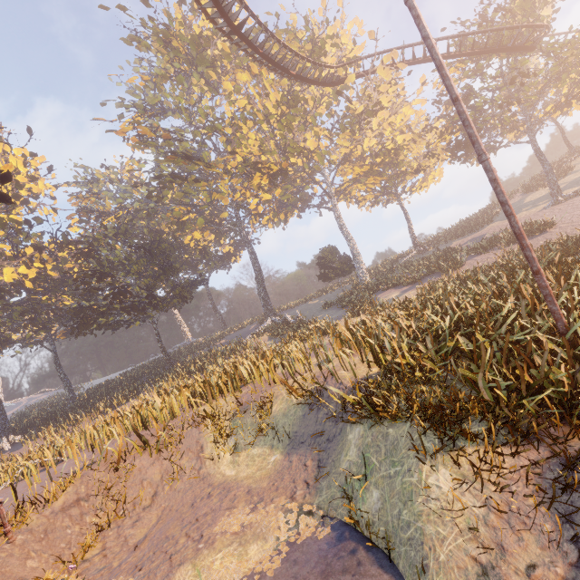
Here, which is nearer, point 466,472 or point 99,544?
point 466,472

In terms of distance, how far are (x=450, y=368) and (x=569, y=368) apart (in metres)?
2.20

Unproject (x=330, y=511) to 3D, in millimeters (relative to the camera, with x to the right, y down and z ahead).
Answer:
(787, 4325, 5660)

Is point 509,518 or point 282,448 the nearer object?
point 509,518

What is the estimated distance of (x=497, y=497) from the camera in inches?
151

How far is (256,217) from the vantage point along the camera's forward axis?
1551 inches

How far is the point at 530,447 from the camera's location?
425 centimetres

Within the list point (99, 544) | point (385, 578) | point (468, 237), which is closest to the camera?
point (385, 578)

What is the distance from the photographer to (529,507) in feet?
11.9

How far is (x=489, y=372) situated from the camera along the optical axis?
221 inches

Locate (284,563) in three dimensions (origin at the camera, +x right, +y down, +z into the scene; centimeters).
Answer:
(-10, 468, 496)

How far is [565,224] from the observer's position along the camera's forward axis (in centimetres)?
1956

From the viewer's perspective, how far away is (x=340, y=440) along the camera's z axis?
6809 millimetres

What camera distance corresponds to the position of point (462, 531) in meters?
3.71

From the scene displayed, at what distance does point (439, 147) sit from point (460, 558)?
38.9m

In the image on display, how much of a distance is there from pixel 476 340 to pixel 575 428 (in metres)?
2.46

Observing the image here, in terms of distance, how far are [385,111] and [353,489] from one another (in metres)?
36.1

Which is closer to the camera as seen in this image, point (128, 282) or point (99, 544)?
point (99, 544)

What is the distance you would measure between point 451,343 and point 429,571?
178 inches

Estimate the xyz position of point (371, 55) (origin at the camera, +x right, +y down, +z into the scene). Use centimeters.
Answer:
(748, -2161, 2675)

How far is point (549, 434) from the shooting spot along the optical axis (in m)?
4.33

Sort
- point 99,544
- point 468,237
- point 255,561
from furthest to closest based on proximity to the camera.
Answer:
1. point 468,237
2. point 99,544
3. point 255,561

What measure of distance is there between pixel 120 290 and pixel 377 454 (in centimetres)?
2898
